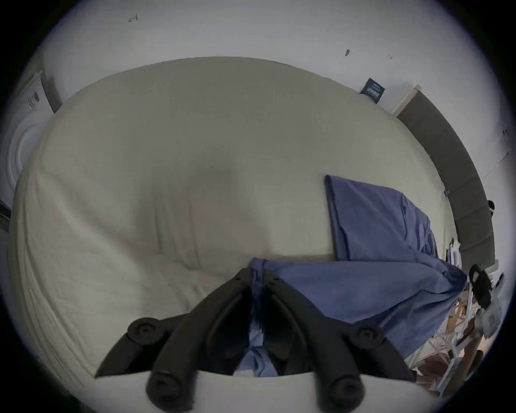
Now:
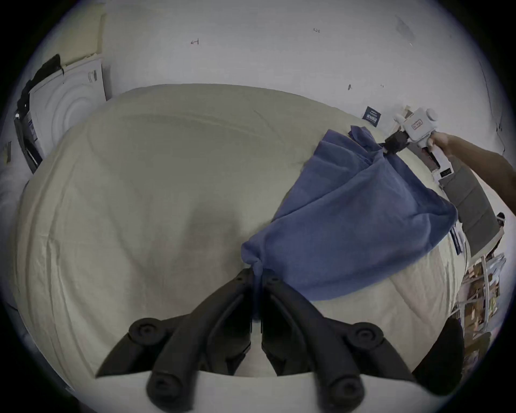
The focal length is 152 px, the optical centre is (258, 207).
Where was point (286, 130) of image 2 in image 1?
[196, 186]
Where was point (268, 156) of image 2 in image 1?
[145, 300]
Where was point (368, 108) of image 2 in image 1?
[370, 80]
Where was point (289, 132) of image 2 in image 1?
[201, 192]
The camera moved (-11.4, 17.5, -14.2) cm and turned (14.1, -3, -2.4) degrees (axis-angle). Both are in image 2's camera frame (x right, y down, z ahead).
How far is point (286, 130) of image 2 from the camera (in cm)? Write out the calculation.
In image 1: (196, 186)
Lens distortion: too large to triangulate
Depth by eye: about 29.2 cm
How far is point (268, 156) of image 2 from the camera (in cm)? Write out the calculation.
In image 1: (145, 300)
Lens distortion: too large to triangulate
Depth by eye: about 21.8 cm
